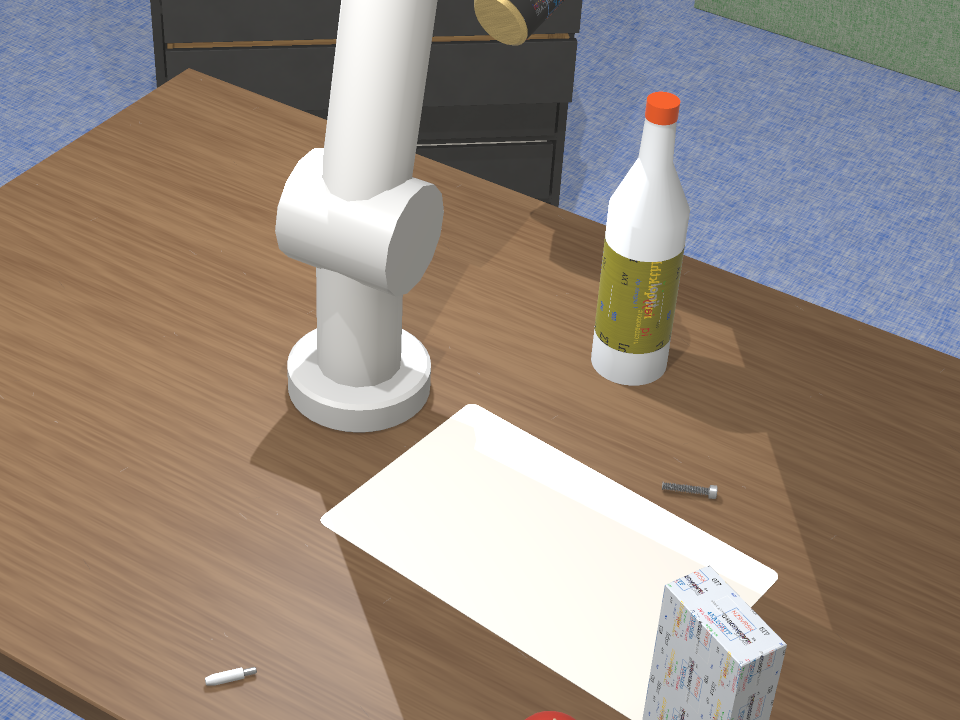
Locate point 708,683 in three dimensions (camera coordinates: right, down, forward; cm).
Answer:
(16.4, 23.2, 124.3)

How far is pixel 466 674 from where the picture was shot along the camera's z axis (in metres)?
1.41

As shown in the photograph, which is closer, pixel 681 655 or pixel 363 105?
pixel 681 655

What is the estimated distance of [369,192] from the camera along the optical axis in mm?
1507

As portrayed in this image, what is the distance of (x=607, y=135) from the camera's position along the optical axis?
12.586 ft

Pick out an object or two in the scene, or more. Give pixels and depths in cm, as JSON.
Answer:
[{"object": "plug", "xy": [229, 676], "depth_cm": 138.9}, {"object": "bolt", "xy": [692, 489], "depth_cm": 158.6}]

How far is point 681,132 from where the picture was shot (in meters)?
3.86

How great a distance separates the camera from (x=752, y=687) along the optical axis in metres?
1.22

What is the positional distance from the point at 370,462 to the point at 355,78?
36.1cm

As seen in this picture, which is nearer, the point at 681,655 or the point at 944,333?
the point at 681,655

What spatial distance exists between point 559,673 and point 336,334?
388 millimetres

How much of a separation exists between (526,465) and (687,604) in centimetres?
39.5

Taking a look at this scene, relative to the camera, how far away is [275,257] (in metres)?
1.85

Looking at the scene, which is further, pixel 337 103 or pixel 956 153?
pixel 956 153

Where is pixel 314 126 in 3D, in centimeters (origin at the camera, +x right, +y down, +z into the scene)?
(-19.6, -27.7, 205.7)

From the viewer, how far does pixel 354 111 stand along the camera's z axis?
1477 millimetres

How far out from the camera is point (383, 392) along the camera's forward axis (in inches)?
64.16

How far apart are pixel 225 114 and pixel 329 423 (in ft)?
1.92
